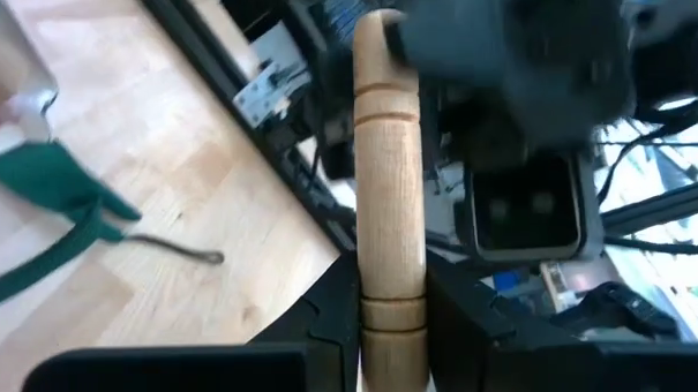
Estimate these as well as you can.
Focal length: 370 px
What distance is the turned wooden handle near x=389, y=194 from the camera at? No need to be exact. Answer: About 9 centimetres.
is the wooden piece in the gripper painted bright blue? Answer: no, it's a pale, natural wood color.
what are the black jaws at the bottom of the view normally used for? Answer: they're used for gripping and holding objects.
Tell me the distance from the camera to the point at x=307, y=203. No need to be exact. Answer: 59 centimetres from the camera.
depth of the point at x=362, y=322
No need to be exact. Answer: Maybe 9 centimetres.
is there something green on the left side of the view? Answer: yes, there's a dark green object over on the left.
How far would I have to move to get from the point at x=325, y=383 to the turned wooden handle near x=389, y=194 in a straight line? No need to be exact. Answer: Best guess: 5 centimetres.
